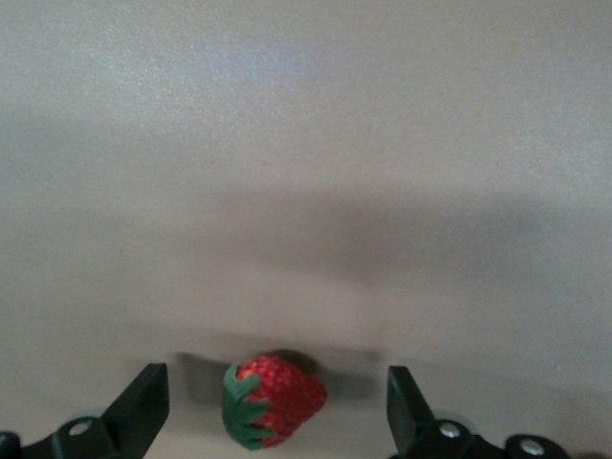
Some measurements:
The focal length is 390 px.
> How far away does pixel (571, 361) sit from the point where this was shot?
approximately 150 millimeters
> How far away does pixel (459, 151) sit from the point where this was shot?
approximately 136 millimeters
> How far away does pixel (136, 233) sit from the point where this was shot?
approximately 146 millimeters
